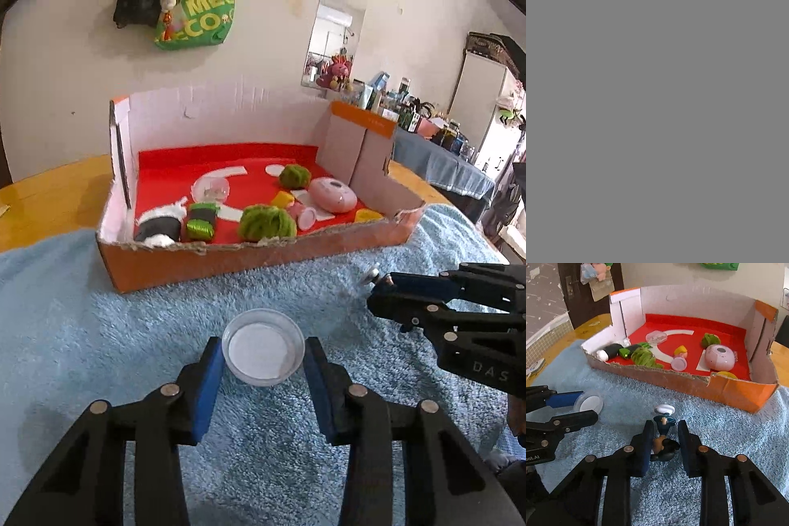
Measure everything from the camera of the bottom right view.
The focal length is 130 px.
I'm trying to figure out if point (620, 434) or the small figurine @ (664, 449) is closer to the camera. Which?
the small figurine @ (664, 449)
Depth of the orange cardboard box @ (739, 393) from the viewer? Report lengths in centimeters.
10.6cm
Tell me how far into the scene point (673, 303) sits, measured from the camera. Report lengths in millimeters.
226mm
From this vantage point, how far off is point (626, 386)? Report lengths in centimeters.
16.8cm
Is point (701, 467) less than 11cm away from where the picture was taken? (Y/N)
Y
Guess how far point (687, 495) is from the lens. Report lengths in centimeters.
8.2cm
